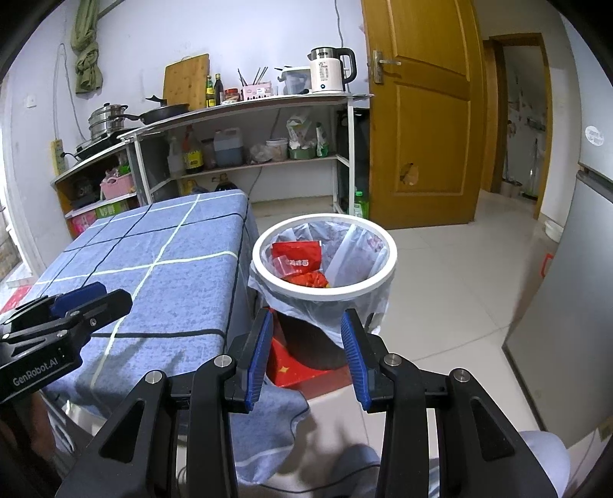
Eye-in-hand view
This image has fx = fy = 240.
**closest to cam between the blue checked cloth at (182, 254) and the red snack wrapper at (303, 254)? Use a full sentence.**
Of the red snack wrapper at (303, 254) and the blue checked cloth at (182, 254), the one nearer the lens is the blue checked cloth.

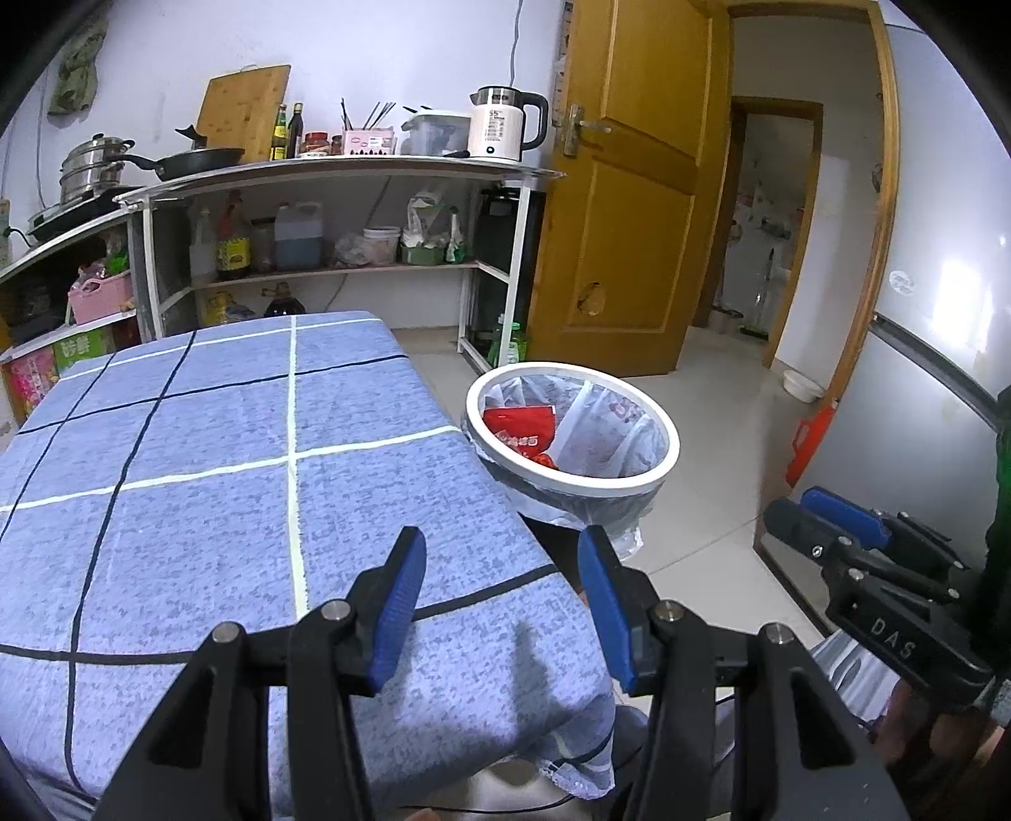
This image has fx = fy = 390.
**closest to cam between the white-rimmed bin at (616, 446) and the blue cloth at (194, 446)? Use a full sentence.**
Of the blue cloth at (194, 446) and the white-rimmed bin at (616, 446), the one nearer the lens is the blue cloth.

